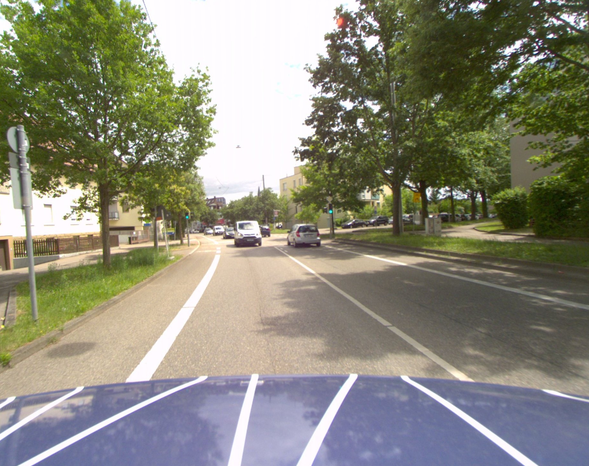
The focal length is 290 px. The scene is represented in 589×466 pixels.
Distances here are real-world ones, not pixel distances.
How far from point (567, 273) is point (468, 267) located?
255cm

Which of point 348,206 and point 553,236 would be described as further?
point 348,206

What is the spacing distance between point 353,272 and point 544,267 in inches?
189

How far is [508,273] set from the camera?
885 cm

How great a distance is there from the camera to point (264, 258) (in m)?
15.2

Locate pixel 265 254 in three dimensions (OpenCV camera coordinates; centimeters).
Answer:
(-185, 128, 1701)

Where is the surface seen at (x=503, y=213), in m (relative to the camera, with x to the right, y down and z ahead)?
(13.72, -1.34, 21.72)

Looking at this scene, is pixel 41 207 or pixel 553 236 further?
pixel 41 207

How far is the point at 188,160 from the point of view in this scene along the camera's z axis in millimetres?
12497

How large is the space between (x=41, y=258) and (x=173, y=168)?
1241 centimetres

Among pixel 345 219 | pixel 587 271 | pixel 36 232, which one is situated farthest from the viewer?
pixel 345 219

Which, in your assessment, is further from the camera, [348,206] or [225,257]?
[348,206]

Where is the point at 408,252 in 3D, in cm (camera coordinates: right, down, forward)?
(508, 88, 1432)

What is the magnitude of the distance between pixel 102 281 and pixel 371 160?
1717 centimetres

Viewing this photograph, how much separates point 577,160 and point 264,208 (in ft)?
143

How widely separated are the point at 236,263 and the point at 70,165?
743 cm

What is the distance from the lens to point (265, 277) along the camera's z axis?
963 centimetres

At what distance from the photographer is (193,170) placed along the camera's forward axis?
13972 mm

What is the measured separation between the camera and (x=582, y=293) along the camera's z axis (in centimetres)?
706

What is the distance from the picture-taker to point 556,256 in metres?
9.87

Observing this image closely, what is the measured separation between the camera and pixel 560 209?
50.5 ft

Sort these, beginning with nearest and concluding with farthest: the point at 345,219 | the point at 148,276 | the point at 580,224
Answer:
the point at 148,276 < the point at 580,224 < the point at 345,219

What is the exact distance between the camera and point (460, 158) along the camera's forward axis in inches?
617
